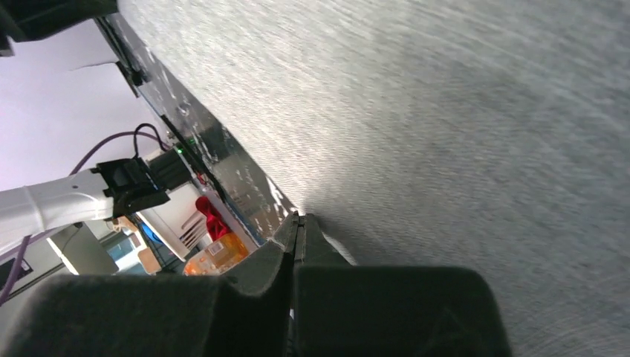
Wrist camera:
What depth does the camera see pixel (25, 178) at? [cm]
67.1
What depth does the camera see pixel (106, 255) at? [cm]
105.1
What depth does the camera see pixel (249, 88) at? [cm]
15.0
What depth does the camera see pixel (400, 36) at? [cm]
7.0
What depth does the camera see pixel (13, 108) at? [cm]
58.3
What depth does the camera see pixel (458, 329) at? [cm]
3.0
